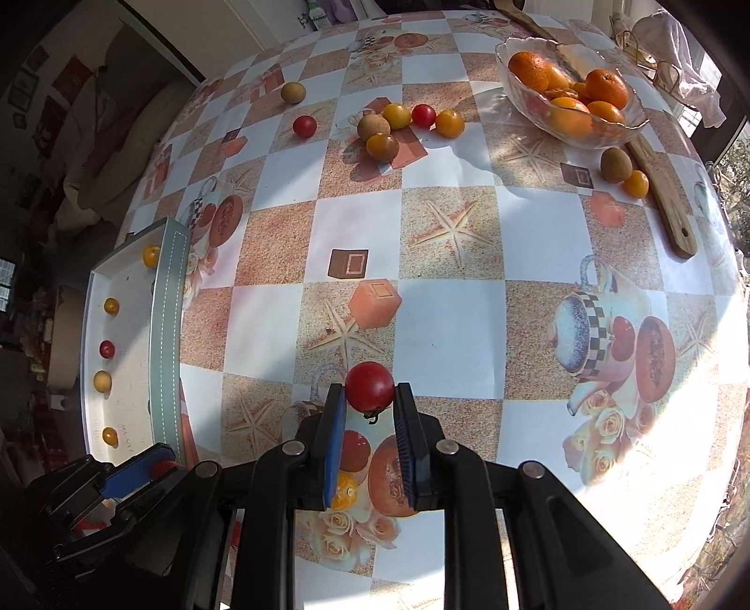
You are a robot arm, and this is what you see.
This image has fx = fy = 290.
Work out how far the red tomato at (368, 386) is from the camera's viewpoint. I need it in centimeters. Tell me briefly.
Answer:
The red tomato at (368, 386) sits 11.5 cm from the camera.
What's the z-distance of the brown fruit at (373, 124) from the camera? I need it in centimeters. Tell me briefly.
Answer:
The brown fruit at (373, 124) lies at roughly 17.6 cm from the camera.
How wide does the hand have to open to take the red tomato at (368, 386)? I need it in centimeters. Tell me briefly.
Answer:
The red tomato at (368, 386) is approximately 2.1 cm in width.
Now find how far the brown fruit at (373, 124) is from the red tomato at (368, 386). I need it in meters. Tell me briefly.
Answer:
distance from the red tomato at (368, 386) to the brown fruit at (373, 124) is roughly 0.180 m
